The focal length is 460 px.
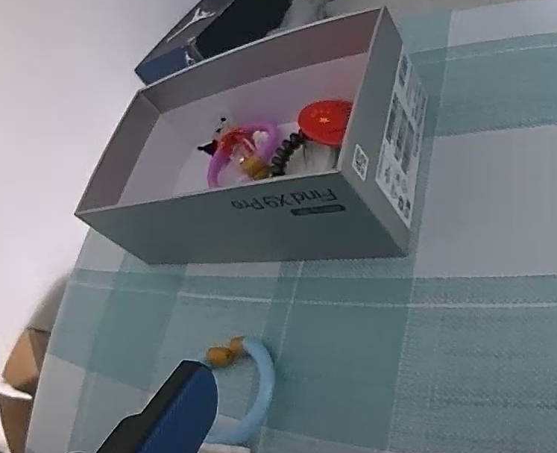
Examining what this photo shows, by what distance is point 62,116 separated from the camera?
0.975 metres

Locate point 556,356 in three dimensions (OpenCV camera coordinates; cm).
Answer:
(9.3, 4.6, 13.2)

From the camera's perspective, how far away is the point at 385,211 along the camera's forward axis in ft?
0.569

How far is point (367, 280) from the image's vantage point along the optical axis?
19.5 cm

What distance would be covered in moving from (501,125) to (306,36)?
106 millimetres

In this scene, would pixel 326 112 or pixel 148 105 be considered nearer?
pixel 326 112

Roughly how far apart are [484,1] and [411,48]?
87.3 cm

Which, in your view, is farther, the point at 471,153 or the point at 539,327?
the point at 471,153

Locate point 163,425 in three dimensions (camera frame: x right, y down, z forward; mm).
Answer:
(-26, 39, 86)

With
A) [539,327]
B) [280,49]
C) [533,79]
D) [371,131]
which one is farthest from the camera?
[280,49]

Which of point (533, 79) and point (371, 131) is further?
point (533, 79)

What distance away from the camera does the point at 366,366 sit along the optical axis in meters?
0.175

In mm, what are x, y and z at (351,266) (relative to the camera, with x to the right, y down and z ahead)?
(33, 18, 204)

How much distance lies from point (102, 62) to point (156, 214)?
3.254ft

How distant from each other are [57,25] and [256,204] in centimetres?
102.8

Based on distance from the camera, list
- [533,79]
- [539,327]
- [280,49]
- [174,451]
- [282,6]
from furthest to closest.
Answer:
1. [282,6]
2. [280,49]
3. [533,79]
4. [539,327]
5. [174,451]

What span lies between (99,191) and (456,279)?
21.0 centimetres

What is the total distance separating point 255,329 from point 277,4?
1.050 m

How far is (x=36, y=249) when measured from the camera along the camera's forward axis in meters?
0.947

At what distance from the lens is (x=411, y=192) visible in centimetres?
19.7

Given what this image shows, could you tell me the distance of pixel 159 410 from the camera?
3.51 inches

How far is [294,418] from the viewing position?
7.18 inches

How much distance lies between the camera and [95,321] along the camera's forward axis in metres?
0.300
